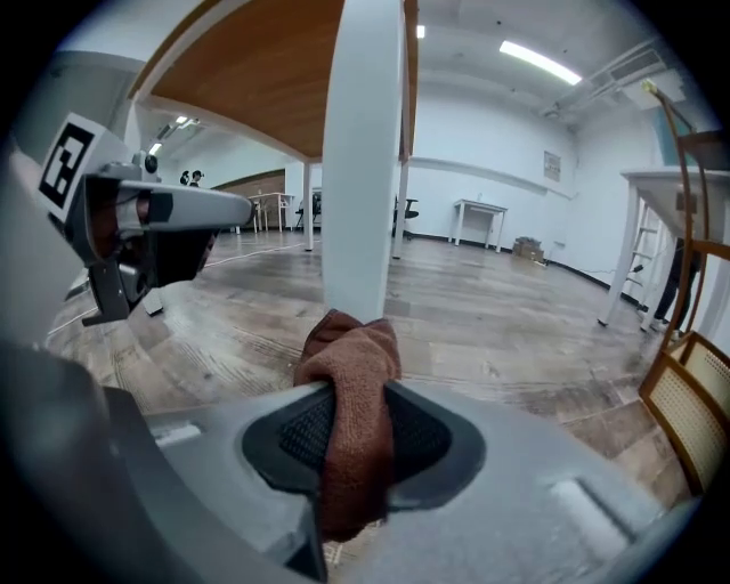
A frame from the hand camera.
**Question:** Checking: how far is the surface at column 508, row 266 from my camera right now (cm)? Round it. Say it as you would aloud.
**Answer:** One hundred thirty-seven centimetres.

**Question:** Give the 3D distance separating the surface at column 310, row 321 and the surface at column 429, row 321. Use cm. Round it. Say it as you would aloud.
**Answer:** Thirty-one centimetres.

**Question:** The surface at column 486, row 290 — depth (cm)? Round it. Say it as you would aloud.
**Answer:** Seventy centimetres.

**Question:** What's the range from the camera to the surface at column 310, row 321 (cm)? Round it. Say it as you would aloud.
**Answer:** Forty-two centimetres.

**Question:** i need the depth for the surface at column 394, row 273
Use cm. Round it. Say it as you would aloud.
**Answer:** Eighty-four centimetres.

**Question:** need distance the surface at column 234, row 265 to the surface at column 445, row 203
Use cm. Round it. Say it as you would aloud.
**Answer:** Three hundred twenty-one centimetres.

